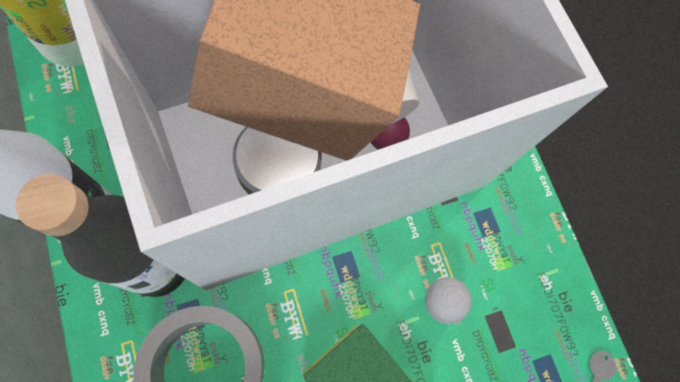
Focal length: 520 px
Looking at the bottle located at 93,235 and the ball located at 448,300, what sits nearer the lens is the bottle.
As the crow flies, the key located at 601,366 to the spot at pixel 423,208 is 0.226 meters.
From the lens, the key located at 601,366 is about 0.498 meters away.
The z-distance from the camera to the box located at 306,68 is 0.296 meters.
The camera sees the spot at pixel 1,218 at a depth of 0.783 meters.
